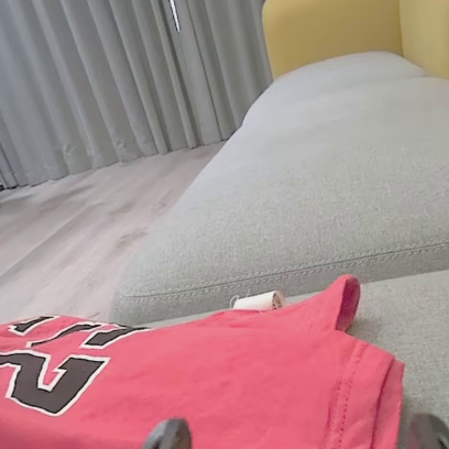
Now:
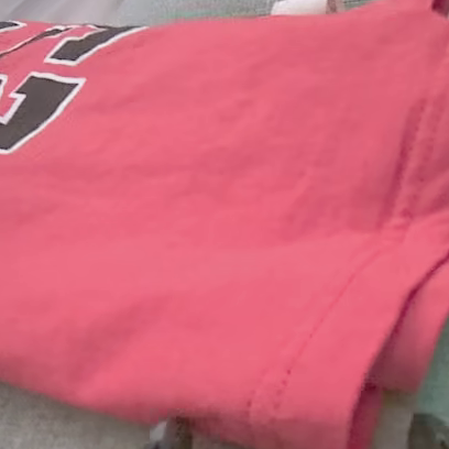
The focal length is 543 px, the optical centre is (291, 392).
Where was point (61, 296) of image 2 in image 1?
out of view
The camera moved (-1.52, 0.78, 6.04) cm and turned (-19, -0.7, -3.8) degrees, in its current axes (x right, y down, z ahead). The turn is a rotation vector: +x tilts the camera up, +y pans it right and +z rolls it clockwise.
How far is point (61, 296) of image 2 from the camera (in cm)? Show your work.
In image 1: out of view, so can't triangulate
Depth ≈ 12.6 cm
